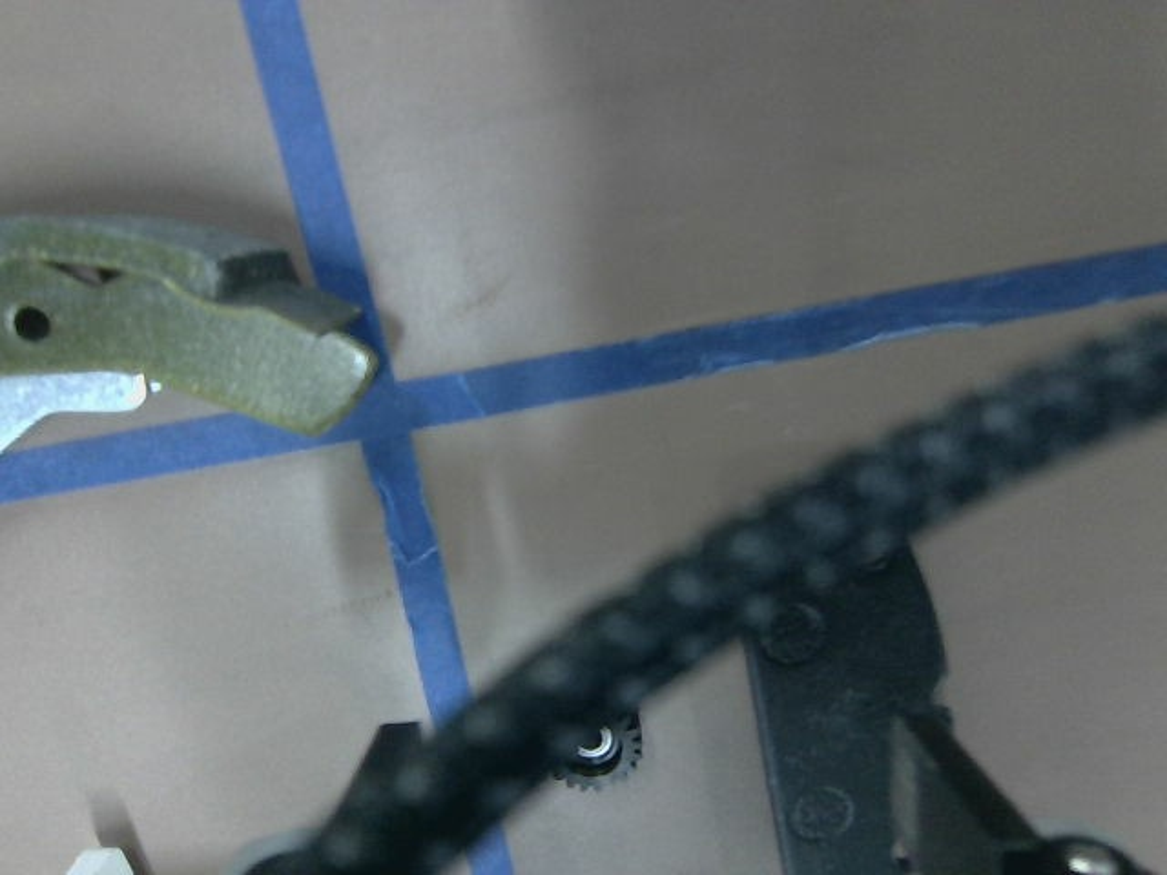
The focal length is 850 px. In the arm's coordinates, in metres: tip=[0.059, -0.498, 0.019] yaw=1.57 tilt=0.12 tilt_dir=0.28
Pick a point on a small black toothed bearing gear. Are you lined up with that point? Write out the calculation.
Small black toothed bearing gear: pixel (606, 761)
Where the gripper would land: (642, 682)
Error right in the image ≈ -0.008 m
Error up in the image ≈ -0.021 m
Image right, in the arm's axes = (cos(yaw), sin(yaw)) = (cos(1.57), sin(1.57)) = (0.001, 1.000)
Image up, in the arm's axes = (-sin(yaw), cos(yaw)) = (-1.000, 0.001)
Move = error right × image right + error up × image up = -0.008 × (0.001, 1.000) + (-0.021) × (-1.000, 0.001) = (0.021, -0.008) m
Target = tip + move = (0.059, -0.498) + (0.021, -0.008) = (0.080, -0.506) m
Distance to move = √(0.021² + (-0.008)²) = 0.022 m
Lined up (within 0.02 m)? 0.022 ≥ 0.02, so no
